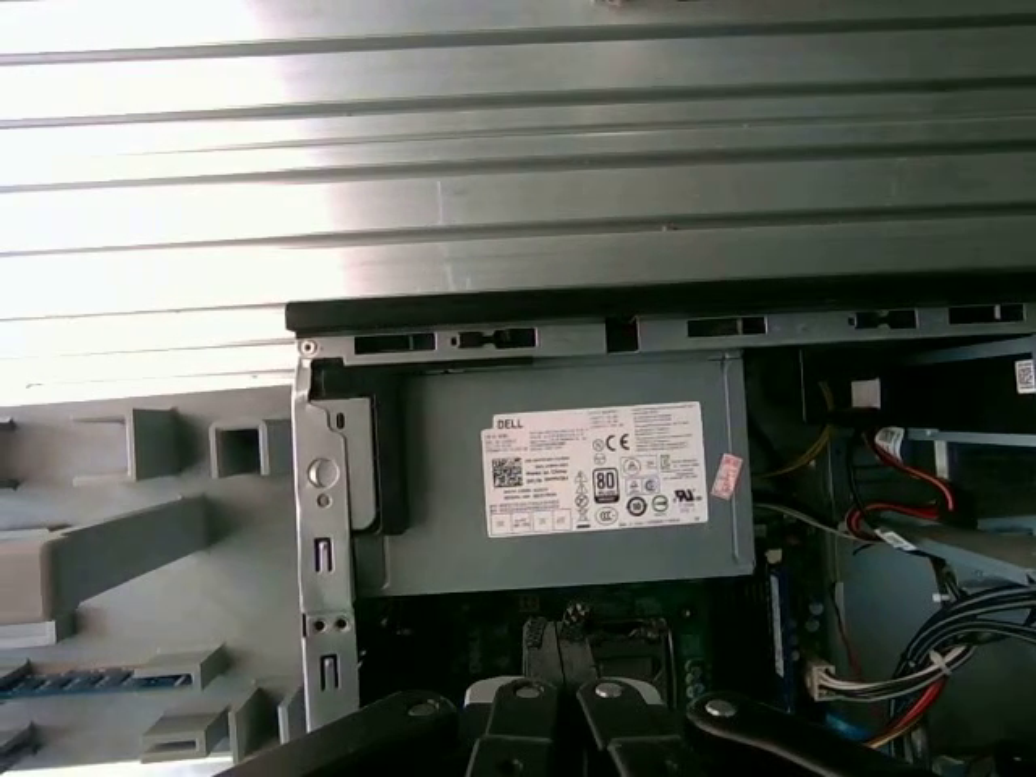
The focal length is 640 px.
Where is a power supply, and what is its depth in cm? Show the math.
Pixel: (567, 470)
Edges: (551, 362), (563, 585)
Apparent size = sqrt((563 - 551)**2 + (585 - 362)**2) = 223 px
Actual size ~ 7.7 cm
Distance = focal length * actual size / apparent size = 640 * 7.7 / 223 = 22.1 cm
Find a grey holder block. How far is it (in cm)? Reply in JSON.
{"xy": [115, 551], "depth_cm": 27.9}
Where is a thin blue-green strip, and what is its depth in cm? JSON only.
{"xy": [67, 677], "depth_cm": 35.6}
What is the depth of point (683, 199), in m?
0.385
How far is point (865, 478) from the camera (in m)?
0.350
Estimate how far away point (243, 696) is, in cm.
34.8
